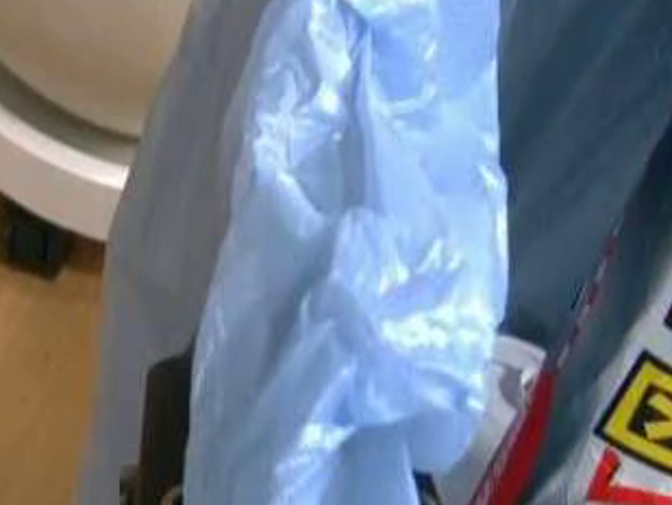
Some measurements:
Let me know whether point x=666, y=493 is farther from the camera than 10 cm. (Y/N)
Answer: Y
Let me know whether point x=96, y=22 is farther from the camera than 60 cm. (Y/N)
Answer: N
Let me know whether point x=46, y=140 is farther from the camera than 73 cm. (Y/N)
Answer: N
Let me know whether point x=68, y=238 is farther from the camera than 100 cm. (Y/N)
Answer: N
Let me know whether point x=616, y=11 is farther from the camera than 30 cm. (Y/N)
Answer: N
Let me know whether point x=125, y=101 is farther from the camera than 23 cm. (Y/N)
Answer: Y
